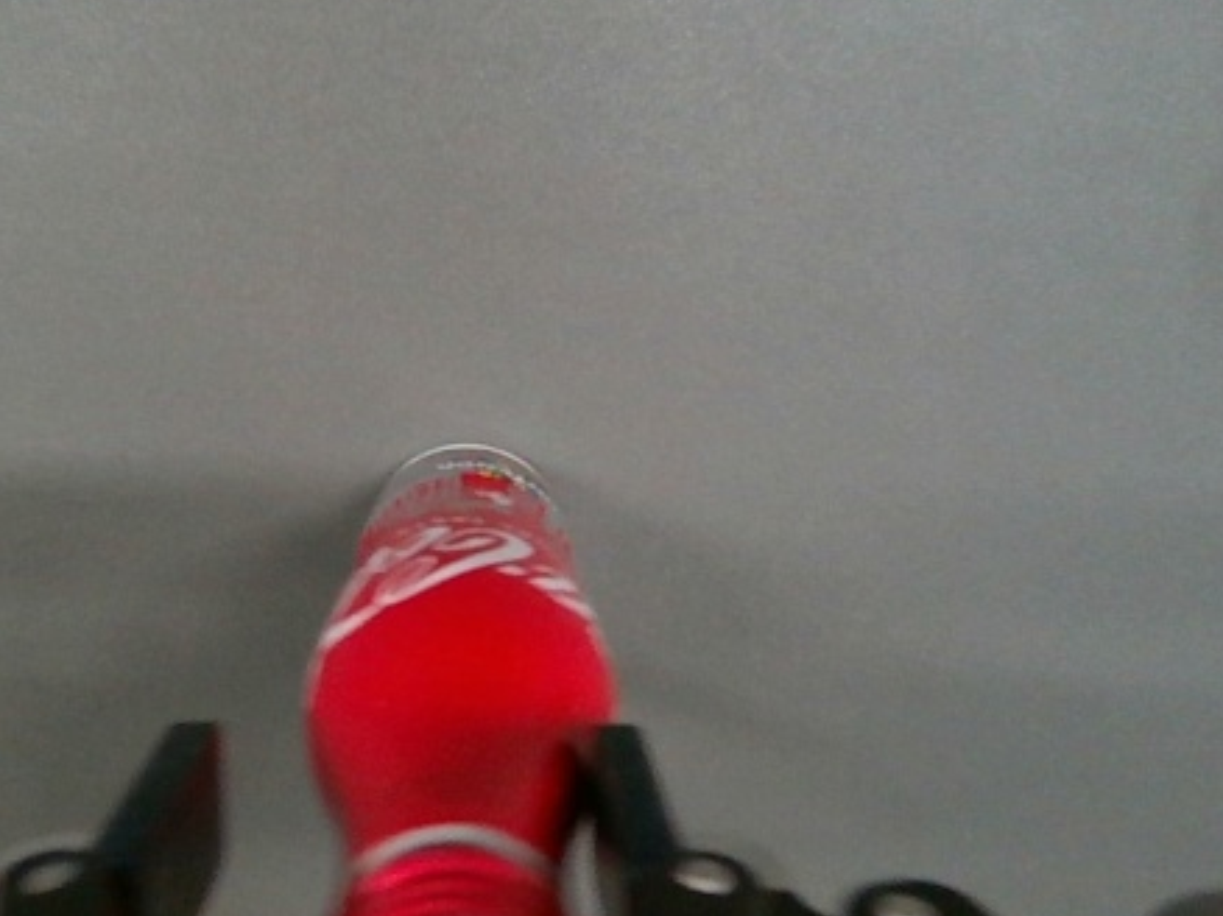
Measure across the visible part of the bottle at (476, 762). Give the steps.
Actual size ≈ 3.8 cm
Edge pixels: (311, 762), (576, 762)
Size in the image = 576 - 311 = 265 px
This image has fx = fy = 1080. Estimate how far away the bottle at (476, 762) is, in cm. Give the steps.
Depth = focal length × actual size / size in the image = 1080 × 3.8 / 265 = 15.5 cm
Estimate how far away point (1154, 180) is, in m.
0.275
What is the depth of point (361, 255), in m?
0.275
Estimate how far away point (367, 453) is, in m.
0.282
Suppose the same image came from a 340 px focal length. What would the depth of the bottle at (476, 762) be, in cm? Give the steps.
Depth = focal length × actual size / size in the image = 340 × 3.8 / 265 = 4.9 cm
